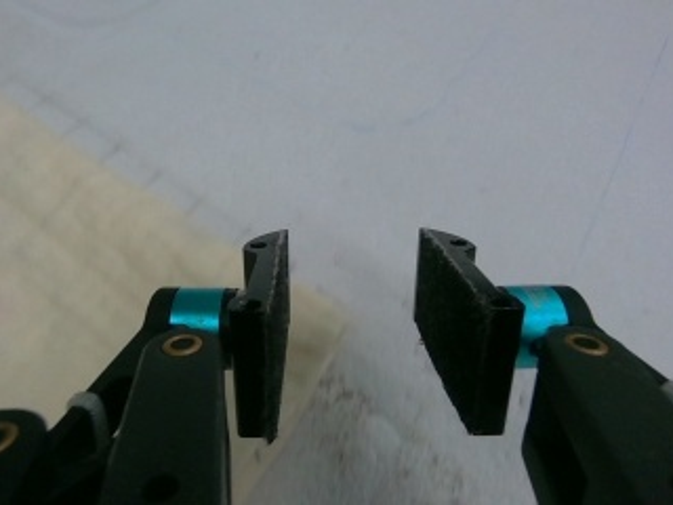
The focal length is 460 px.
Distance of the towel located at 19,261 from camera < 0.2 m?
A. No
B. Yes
B

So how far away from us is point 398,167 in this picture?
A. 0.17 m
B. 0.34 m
A

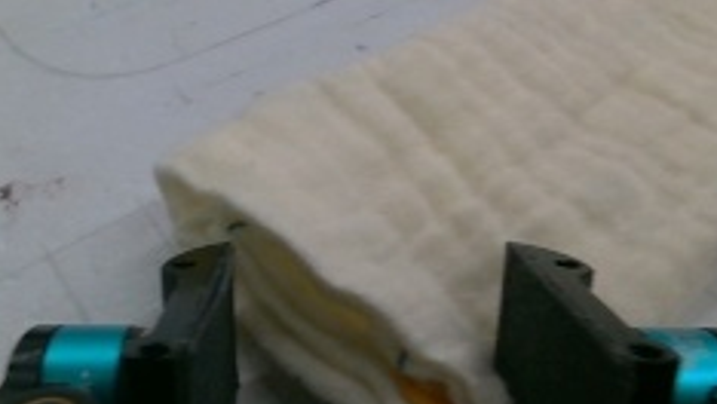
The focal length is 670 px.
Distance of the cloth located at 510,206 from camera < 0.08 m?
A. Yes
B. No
B

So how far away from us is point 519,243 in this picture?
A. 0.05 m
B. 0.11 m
B

